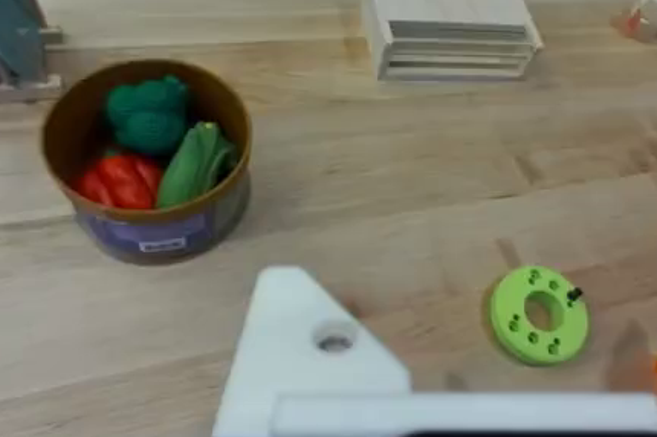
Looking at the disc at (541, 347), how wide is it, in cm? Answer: about 9.1 cm
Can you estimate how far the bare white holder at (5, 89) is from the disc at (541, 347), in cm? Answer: about 50.9 cm
